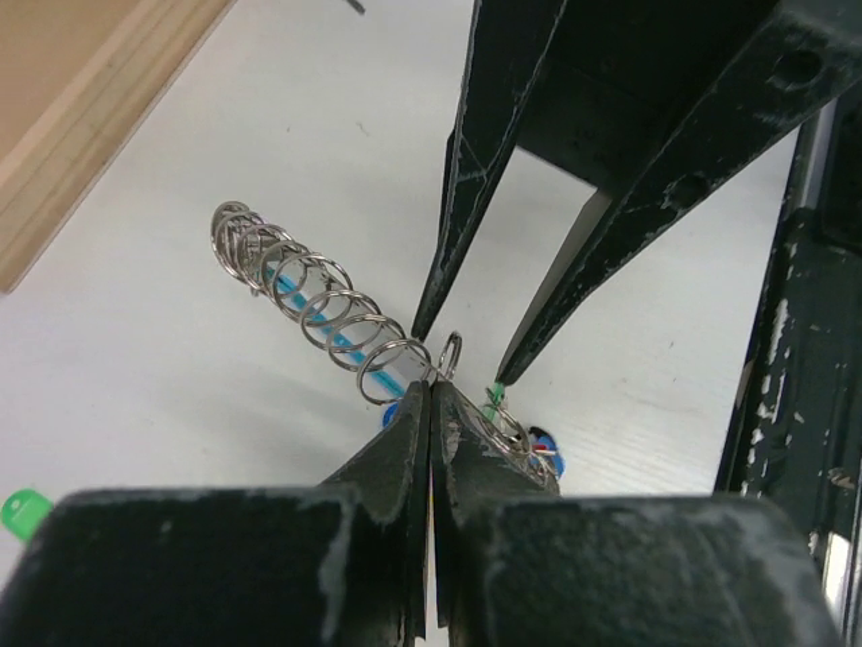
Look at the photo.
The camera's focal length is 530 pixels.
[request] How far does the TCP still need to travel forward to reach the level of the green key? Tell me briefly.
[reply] 3.0 cm from the fingertips.
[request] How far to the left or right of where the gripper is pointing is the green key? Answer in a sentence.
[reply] My estimate is 23.7 cm left.
